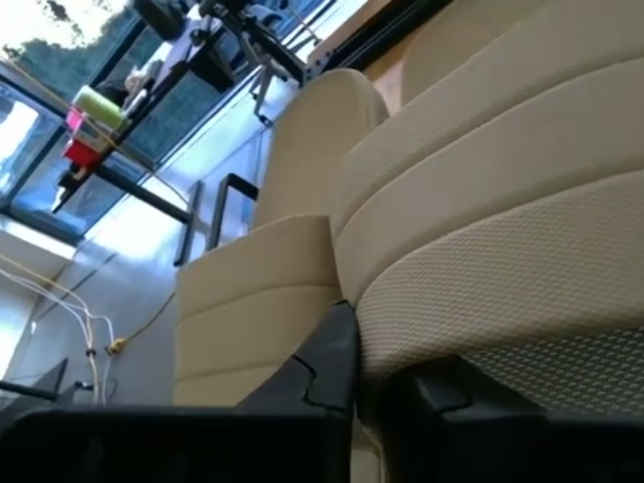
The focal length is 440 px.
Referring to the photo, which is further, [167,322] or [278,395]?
[167,322]

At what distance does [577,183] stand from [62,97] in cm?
417.9

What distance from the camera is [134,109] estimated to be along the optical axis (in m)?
2.011

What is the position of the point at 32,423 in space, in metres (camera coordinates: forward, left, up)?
(0.034, 0.023, -0.014)

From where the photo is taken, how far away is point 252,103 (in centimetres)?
331.6

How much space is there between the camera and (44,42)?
124.47 inches

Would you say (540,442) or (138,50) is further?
(138,50)

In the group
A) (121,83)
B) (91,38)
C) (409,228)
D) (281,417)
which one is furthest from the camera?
(91,38)

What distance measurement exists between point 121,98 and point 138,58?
1.218m

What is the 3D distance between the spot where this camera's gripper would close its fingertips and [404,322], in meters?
0.029

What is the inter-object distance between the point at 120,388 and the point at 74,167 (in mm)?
1324

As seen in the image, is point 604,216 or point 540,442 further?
point 604,216

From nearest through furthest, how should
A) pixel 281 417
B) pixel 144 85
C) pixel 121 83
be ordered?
1. pixel 281 417
2. pixel 144 85
3. pixel 121 83

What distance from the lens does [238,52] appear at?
2.666 m

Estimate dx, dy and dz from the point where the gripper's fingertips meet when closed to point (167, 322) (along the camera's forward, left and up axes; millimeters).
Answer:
(2472, 935, -464)

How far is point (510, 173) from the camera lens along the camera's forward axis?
3.25 inches

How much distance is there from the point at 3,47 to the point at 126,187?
1.552 metres

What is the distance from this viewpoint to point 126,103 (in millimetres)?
2187

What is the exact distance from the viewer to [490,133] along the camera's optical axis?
3.51 inches

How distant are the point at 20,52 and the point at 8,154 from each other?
107.4 cm

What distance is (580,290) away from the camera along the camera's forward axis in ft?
0.217

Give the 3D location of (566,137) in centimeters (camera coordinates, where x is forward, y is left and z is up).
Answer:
(8.0, -4.5, 1.9)

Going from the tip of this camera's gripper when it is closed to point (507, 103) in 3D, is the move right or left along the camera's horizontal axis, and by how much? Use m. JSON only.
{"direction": "right", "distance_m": 0.028}

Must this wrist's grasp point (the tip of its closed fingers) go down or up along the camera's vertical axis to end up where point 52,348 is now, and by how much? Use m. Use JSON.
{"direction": "down", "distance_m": 0.901}

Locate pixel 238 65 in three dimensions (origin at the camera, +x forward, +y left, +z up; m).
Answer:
(2.675, 0.516, 1.084)

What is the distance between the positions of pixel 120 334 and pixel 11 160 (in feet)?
7.242

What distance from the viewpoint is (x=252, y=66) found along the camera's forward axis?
8.688 feet
